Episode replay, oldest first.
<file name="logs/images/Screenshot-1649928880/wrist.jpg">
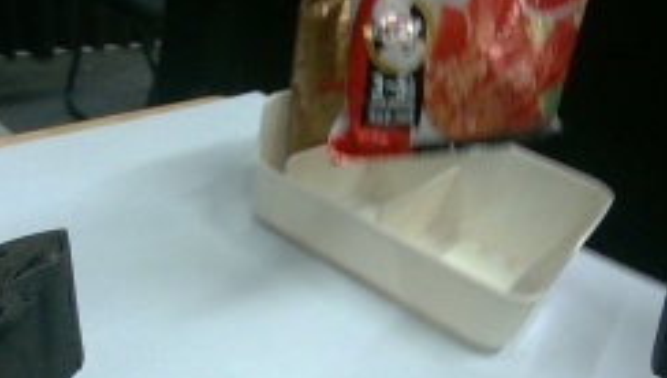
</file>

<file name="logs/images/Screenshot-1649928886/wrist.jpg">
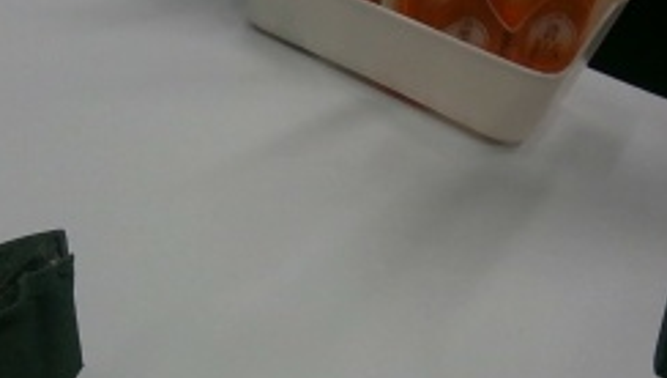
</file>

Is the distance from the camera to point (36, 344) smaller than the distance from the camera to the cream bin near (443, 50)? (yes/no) Yes.
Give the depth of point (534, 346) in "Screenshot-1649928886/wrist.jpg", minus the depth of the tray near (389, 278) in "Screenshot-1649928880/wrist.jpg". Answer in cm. -16.4 centimetres.
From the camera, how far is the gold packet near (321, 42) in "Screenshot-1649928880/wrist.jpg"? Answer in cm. 43.4 centimetres.
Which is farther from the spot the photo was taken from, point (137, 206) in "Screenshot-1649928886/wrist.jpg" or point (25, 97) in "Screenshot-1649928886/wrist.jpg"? Point (25, 97) in "Screenshot-1649928886/wrist.jpg".
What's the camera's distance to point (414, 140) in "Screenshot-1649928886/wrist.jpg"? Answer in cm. 35.1 centimetres.
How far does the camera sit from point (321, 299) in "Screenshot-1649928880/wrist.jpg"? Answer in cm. 39.2 centimetres.
